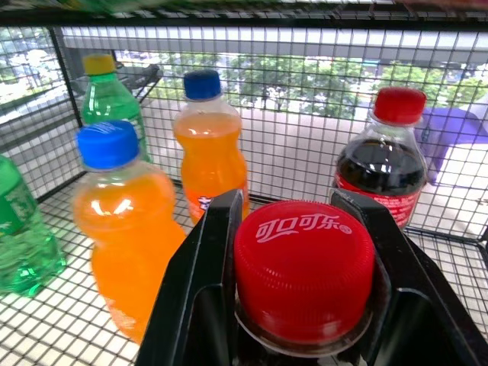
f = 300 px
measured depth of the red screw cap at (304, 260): 6.1cm.
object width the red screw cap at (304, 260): 2.8cm.
